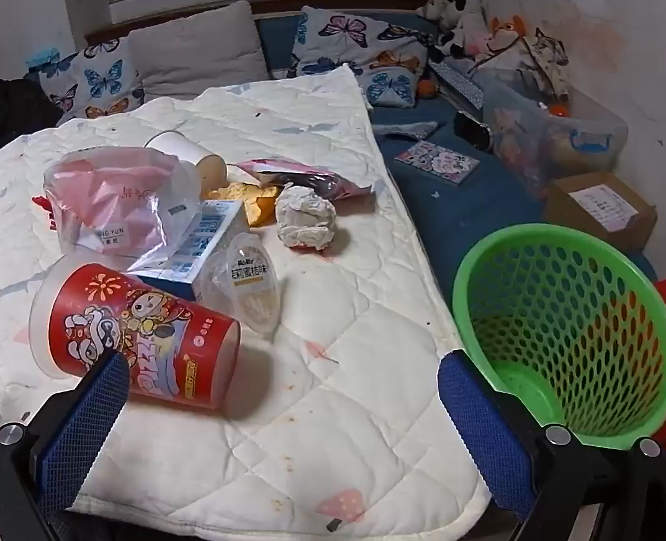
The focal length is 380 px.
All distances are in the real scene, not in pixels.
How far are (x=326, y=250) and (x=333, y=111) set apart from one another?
30.6 cm

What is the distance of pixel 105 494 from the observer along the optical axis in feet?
0.55

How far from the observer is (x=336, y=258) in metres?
0.32

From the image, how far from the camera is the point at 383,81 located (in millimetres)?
1424

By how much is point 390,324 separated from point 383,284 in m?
0.04

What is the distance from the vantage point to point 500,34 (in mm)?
1146

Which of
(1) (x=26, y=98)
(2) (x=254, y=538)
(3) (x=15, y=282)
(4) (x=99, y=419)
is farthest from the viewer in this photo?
(1) (x=26, y=98)

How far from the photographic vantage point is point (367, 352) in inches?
9.96

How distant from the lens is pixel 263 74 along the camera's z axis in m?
1.52

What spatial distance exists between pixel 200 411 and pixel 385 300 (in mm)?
153

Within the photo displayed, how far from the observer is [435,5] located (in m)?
1.42

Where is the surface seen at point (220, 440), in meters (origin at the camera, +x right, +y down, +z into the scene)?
(-0.063, 0.102, 0.203)

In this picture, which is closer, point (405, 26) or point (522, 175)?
point (522, 175)

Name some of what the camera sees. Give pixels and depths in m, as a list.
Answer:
- green perforated basket (567, 329): 0.446 m
- crumpled paper wad (306, 218): 0.302 m
- labelled cardboard box (604, 205): 0.792 m
- blue-and-white carton (194, 242): 0.271 m

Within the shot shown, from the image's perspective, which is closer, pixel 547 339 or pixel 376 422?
pixel 376 422

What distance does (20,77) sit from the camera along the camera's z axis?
4.702 ft

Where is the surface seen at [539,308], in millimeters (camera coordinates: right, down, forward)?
(276, 53, 455)

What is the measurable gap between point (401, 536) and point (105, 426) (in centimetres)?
16.7
